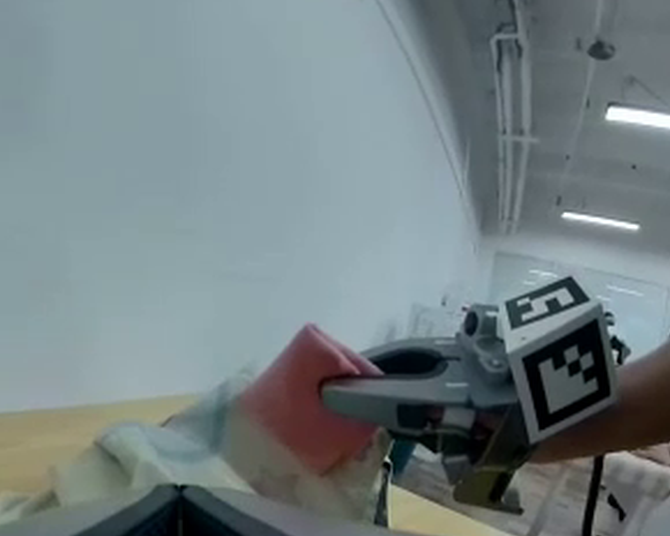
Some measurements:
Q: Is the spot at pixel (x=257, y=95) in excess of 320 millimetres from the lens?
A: yes
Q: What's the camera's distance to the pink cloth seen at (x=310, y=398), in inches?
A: 10.3 inches
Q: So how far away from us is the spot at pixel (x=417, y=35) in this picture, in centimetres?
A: 176.6 centimetres
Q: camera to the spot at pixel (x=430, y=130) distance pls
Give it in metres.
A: 2.013 metres
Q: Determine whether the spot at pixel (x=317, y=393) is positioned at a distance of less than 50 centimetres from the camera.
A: yes
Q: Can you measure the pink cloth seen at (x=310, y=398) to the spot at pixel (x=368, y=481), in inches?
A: 4.3 inches
